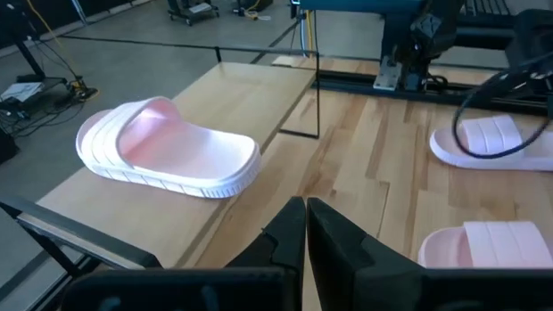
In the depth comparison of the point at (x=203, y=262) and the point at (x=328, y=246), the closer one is the point at (x=328, y=246).
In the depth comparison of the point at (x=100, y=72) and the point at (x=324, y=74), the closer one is the point at (x=324, y=74).
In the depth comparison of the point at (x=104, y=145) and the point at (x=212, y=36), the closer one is the point at (x=104, y=145).
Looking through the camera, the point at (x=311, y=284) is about 0.37 m away.
